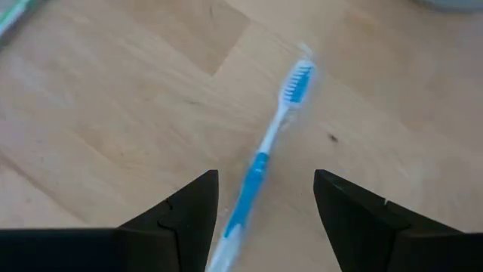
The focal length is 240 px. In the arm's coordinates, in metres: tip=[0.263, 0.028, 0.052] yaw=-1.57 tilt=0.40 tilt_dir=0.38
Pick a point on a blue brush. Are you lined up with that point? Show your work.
Blue brush: at (266, 154)
Where the gripper would land: (271, 164)
Gap right in the picture ≈ -0.004 m
Gap up in the picture ≈ 0.007 m
Picture right, in the arm's axes = (cos(yaw), sin(yaw)) = (cos(-1.57), sin(-1.57)) = (0.001, -1.000)
Picture up, in the arm's axes = (-sin(yaw), cos(yaw)) = (1.000, 0.001)
Move = gap right * picture right + gap up * picture up = -0.004 * (0.001, -1.000) + 0.007 * (1.000, 0.001) = (0.007, 0.004) m
Goal = tip + move = (0.263, 0.028) + (0.007, 0.004) = (0.270, 0.032) m
Distance to move = sqrt(0.007^2 + 0.004^2) = 0.008 m
Lined up (within 0.02 m)? 0.008 < 0.02, so yes
